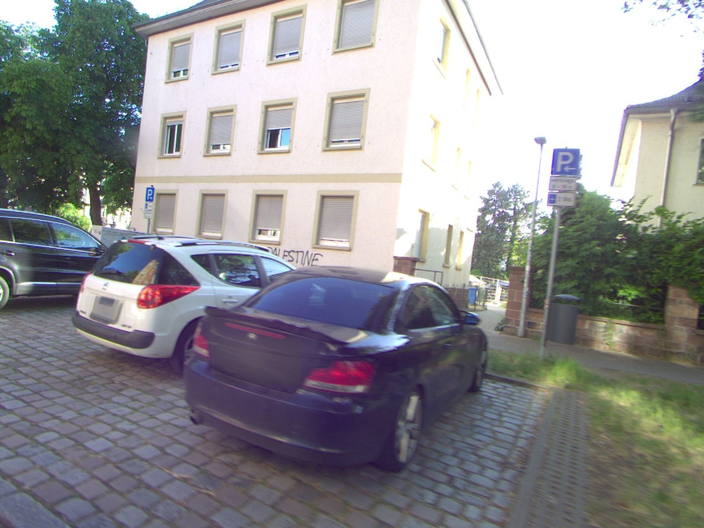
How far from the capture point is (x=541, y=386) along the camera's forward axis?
5902mm

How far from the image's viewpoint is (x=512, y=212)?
61.9 metres

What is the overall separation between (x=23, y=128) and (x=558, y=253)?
2007cm

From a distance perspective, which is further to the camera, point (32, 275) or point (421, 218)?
point (421, 218)

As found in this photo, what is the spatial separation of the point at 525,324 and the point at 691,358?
318cm

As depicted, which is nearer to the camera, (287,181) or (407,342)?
(407,342)

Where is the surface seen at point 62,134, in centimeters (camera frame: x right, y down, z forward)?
(-1188, -511, 1735)

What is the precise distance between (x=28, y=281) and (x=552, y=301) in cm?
1080

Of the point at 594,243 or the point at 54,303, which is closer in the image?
the point at 54,303

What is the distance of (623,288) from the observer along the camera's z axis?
10.1m

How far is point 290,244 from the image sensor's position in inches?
566

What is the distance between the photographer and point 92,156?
59.1ft

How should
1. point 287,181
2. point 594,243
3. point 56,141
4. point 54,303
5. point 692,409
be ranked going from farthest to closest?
point 56,141 → point 287,181 → point 594,243 → point 54,303 → point 692,409

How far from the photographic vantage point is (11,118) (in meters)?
16.8

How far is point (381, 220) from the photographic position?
42.3 ft

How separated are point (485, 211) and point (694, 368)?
54655mm

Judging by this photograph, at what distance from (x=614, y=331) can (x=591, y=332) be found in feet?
1.44

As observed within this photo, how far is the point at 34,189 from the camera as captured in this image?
27205 mm

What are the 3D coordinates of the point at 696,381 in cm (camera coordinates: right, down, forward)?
(588, 194, 769)

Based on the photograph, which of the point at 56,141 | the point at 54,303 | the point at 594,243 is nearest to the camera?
the point at 54,303

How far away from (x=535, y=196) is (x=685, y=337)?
4.19 metres

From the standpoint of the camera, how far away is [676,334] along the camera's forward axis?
951 cm

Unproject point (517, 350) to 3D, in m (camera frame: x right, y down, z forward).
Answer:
(3.37, 1.70, 9.00)
